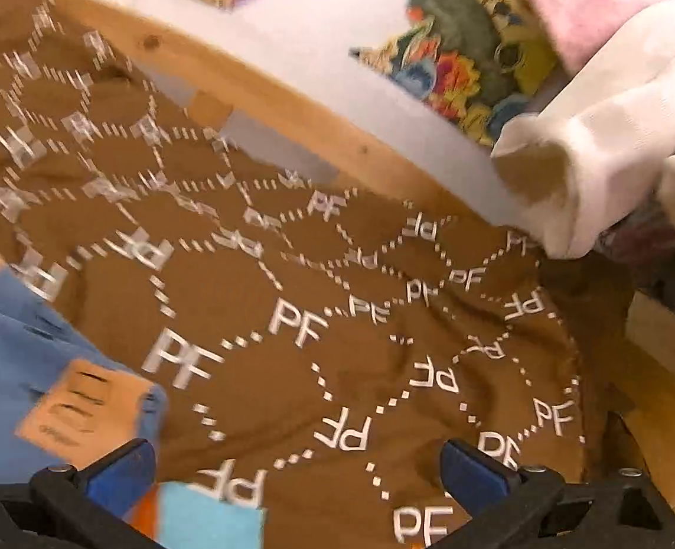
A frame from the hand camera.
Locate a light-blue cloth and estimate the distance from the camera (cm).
(x=213, y=523), 15 cm
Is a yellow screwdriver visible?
No
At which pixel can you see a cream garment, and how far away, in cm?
(x=618, y=153), 27 cm
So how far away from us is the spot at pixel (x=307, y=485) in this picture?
20 cm
